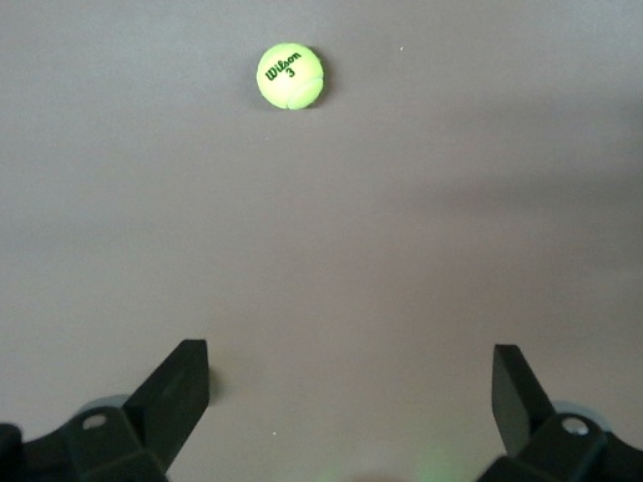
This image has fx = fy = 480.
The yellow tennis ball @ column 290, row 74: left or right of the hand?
left
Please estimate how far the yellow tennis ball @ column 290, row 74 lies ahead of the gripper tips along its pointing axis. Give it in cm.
33.7
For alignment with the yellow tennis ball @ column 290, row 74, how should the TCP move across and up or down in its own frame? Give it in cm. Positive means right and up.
[-8.2, 14.9]
